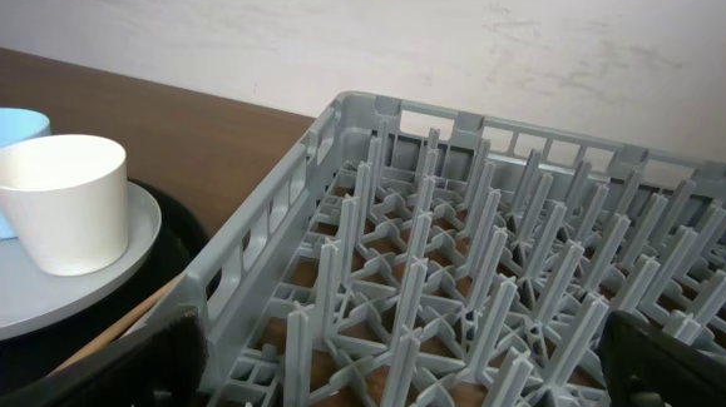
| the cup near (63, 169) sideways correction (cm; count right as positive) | -25.2 |
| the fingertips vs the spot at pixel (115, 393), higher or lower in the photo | higher |
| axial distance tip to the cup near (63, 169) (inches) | 8.0 |
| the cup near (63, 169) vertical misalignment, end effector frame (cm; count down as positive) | 4.7 |
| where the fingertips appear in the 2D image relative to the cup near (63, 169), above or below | below |
